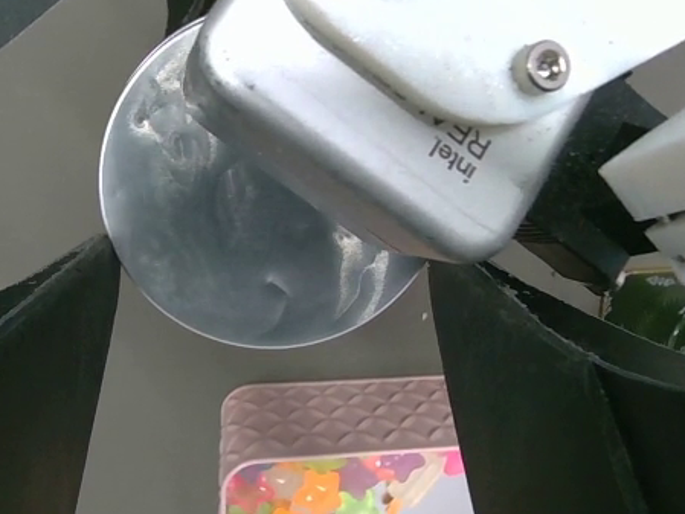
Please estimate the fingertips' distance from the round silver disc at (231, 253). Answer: 1.2 cm.
